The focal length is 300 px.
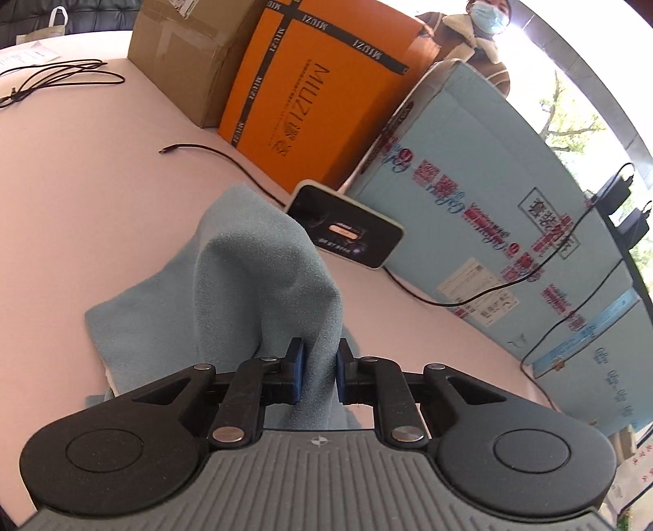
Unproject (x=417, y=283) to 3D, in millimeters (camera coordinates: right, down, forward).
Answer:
(146, 16, 430)

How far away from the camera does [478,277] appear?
399 mm

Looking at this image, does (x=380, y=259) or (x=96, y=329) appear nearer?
(x=96, y=329)

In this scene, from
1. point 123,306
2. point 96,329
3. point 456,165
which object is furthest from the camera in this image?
point 456,165

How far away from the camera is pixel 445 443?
0.055 m

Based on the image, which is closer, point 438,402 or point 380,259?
point 438,402

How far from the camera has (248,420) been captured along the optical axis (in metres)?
0.067

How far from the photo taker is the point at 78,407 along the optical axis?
14.1 cm

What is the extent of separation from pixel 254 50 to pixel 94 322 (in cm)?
38.2

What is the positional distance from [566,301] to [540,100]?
10.896 feet

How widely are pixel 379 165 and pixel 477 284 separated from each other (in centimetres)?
22.7

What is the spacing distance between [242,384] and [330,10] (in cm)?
38.2

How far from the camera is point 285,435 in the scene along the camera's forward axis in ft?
0.203

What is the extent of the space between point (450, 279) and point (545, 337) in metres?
0.245

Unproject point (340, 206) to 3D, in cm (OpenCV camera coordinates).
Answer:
(2.6, -7.6, 34.6)

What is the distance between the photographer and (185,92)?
41.3 centimetres

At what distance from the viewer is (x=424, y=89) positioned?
0.300m

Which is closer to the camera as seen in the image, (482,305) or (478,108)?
(478,108)

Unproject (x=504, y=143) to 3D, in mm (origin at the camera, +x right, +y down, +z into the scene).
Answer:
(218, -149, 283)

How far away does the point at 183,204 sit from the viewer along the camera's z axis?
30.8 cm

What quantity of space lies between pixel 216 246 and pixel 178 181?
0.238m

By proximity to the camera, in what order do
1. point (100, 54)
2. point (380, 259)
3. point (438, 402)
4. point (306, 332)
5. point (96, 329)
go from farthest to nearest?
point (100, 54)
point (380, 259)
point (96, 329)
point (306, 332)
point (438, 402)

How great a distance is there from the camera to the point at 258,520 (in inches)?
1.48
